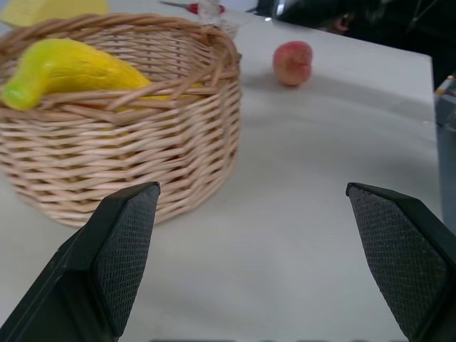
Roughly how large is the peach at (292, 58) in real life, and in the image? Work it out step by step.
Real size ≈ 6.0 cm
Endpoints: (292, 41), (292, 86)
Size in pixels = 86 - 41 = 45 px
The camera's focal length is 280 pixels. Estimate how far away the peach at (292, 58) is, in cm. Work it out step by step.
Depth = focal length · real size / size in pixels = 280 · 6.0 / 45 = 37.3 cm
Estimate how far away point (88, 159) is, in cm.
16.2
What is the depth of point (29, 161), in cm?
16.9
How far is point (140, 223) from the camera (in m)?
0.084
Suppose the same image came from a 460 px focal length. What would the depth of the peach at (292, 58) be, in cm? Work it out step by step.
Depth = focal length · real size / size in pixels = 460 · 6.0 / 45 = 61.3 cm
